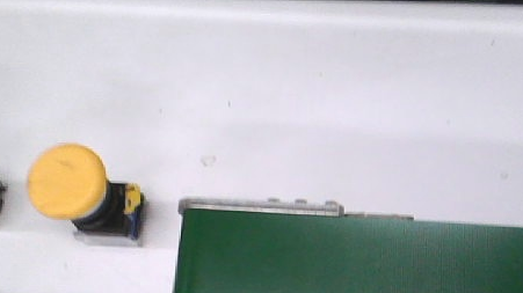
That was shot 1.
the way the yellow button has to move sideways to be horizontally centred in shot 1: right.
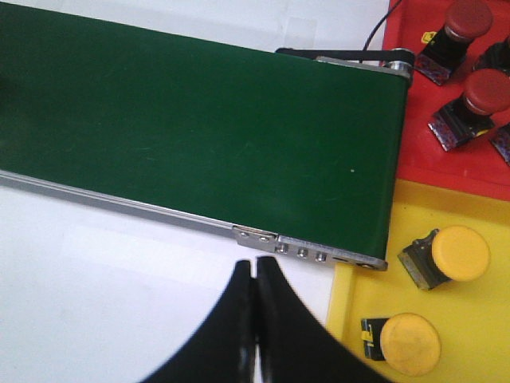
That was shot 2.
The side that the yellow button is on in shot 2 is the right.
